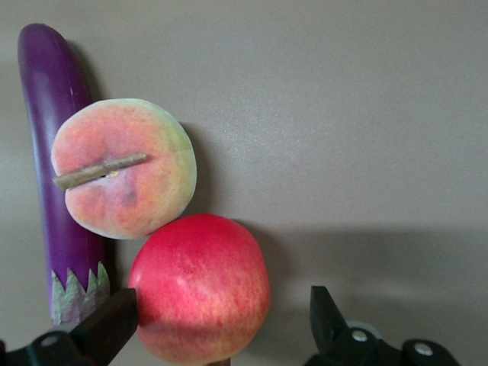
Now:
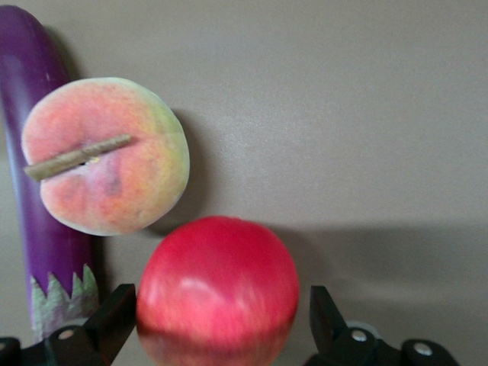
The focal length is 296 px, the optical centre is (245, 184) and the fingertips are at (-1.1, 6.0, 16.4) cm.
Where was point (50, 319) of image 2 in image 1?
[68, 309]
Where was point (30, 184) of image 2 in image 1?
[54, 188]
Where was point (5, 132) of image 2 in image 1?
[33, 141]
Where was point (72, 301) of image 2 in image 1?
[87, 295]
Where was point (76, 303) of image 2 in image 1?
[91, 296]
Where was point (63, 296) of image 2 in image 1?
[80, 290]
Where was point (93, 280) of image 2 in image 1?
[106, 276]
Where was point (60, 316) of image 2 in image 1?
[76, 308]
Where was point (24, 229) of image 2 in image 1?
[47, 228]
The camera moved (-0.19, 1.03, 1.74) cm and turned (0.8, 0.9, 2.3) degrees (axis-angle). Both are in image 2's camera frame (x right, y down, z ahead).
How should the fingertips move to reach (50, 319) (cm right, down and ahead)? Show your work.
Match in image 1: (68, 309)
Lens distortion: small
With the camera's turn undone = (68, 309) rotated by (-0.8, -0.9, -2.3) degrees = (66, 322)
Parallax in x = 66 − 50 = 16 px
Pixels from centre = 66 − 245 = -179 px
Depth = (focal length × move right − pixels from centre × move ahead) ÷ parallax = (296 × (-0.19) − (-179) × 1.74) ÷ 16 = (-56.24 − (-311.46)) ÷ 16 = 255.22 ÷ 16 = 16.0 cm
Right of the camera = (x − centre x) × depth ÷ focal length = (50 − 245) × 16.0 ÷ 296 = -10.5 cm
Down from the camera = (y − centre y) × depth ÷ focal length = (319 − 184) × 16.0 ÷ 296 = 7.3 cm
Offset = (right, down, depth) − fingertips = (-10.5, 7.3, 16.0) − (-1.1, 6.0, 16.4) = (-9.4, 1.3, -0.4) cm
Is that point where the fingertips would close? no
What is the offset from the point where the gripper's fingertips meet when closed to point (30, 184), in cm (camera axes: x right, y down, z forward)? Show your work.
Match in image 1: (54, 188)
Lens distortion: small
With the camera's turn undone = (54, 188) rotated by (-0.8, -0.9, -2.3) degrees = (48, 200)
Parallax in x = 48 − 30 = 18 px
Pixels from centre = 48 − 245 = -197 px
Depth = (focal length × move right − pixels from centre × move ahead) ÷ parallax = (296 × (-0.19) − (-197) × 1.74) ÷ 18 = (-56.24 − (-342.78)) ÷ 18 = 286.54 ÷ 18 = 15.9 cm
Right of the camera ≈ -11.7 cm
Down from the camera ≈ 0.0 cm
Offset = (right, down, depth) − fingertips = (-11.7, 0.0, 15.9) − (-1.1, 6.0, 16.4) = (-10.6, -6.0, -0.5) cm
Is that point where the fingertips would close? no
